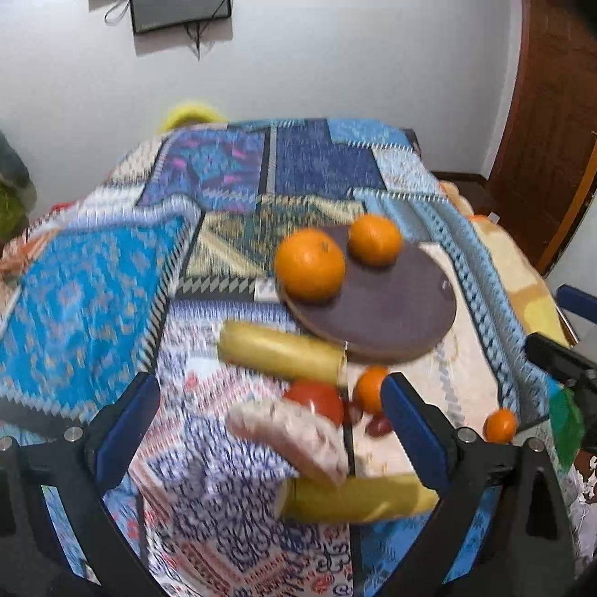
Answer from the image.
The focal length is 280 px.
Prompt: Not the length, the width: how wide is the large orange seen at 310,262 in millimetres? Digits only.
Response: 63

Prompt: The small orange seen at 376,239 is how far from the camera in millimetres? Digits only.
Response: 284

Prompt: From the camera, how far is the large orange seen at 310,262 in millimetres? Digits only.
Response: 238

